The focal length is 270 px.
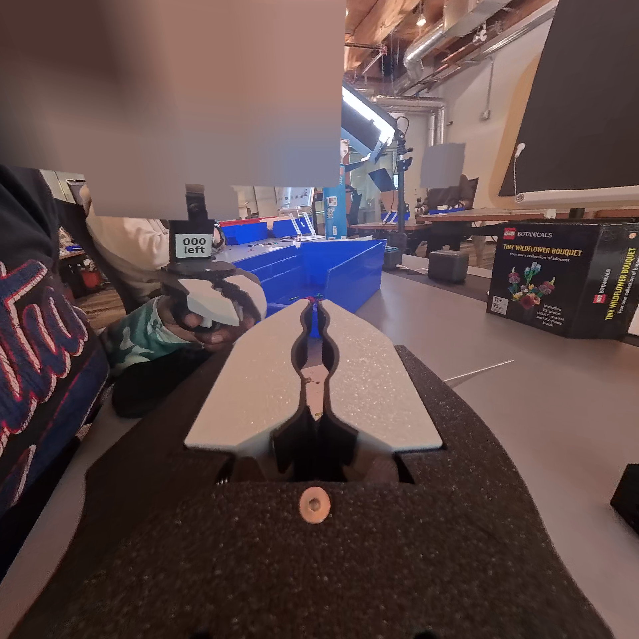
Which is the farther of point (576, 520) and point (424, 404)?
point (576, 520)

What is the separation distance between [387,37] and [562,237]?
5.583 m

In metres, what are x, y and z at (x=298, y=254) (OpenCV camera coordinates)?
(-0.051, -0.155, 0.638)

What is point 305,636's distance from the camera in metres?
0.037

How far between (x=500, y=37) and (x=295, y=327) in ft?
19.417

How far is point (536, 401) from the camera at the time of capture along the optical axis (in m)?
0.237

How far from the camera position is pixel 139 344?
0.326 meters

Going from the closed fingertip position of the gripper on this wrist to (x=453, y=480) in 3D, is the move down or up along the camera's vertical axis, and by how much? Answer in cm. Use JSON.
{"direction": "down", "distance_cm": 4.3}

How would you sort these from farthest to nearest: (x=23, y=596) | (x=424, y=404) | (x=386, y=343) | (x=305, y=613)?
1. (x=23, y=596)
2. (x=386, y=343)
3. (x=424, y=404)
4. (x=305, y=613)

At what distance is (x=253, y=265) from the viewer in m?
0.512

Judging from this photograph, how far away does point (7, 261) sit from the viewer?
19.9 centimetres

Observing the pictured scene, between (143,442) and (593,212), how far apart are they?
6.053 feet

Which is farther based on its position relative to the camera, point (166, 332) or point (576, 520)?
point (166, 332)

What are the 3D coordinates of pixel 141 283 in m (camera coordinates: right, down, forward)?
(-0.680, -0.137, 1.023)

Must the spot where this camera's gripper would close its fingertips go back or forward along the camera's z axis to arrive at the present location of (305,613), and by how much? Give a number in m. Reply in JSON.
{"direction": "back", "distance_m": 0.106}

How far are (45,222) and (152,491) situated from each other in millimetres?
326

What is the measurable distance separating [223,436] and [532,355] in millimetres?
356

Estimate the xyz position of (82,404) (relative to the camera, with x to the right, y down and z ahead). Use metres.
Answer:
(-0.209, 0.075, 0.236)

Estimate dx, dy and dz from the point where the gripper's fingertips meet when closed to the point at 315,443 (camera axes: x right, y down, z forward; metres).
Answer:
(-0.002, 0.107, 0.070)

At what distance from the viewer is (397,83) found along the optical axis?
14.419 ft

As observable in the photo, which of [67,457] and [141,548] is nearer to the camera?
[141,548]

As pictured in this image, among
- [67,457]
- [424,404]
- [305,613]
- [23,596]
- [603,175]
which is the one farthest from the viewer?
[603,175]

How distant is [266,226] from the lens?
171.1 centimetres

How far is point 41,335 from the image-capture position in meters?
0.208

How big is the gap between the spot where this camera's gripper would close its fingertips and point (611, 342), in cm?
38.1

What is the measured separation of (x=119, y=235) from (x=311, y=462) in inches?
39.15

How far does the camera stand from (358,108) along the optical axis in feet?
2.768
